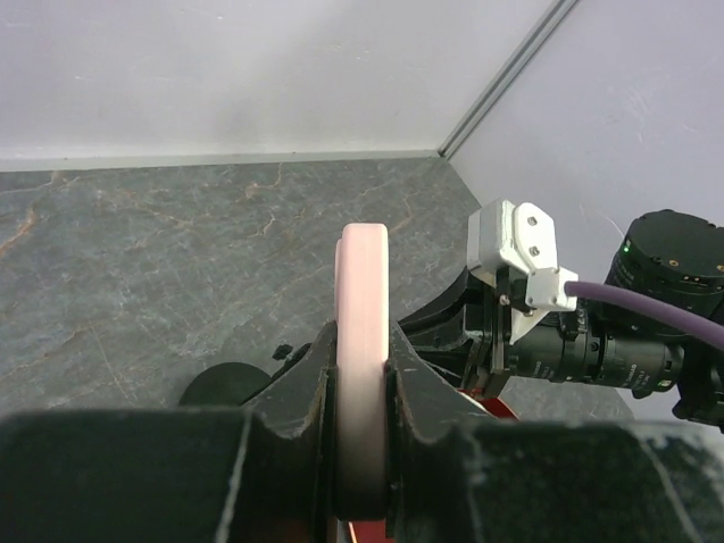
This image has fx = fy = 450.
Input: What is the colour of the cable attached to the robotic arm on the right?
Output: Purple
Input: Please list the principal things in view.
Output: Gripper fingers, a pale pink upright block, a robotic arm, a cable, a marbled surface and plain walls
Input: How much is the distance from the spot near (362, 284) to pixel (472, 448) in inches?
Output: Between the spot near (362, 284) and pixel (472, 448), the distance is 3in.
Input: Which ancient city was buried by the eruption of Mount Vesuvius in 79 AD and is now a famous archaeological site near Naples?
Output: The ancient city was Pompeii.
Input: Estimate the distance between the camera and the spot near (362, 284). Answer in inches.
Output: The distance between the lens and the spot near (362, 284) is 4in.
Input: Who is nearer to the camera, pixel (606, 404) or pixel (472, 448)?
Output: Of pixel (606, 404) and pixel (472, 448), the shallower in depth is pixel (472, 448).
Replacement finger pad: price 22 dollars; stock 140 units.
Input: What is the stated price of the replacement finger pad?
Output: The stated price of the replacement finger pad is 22 dollars.
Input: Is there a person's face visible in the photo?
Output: No, there is no person's face visible in the photo.
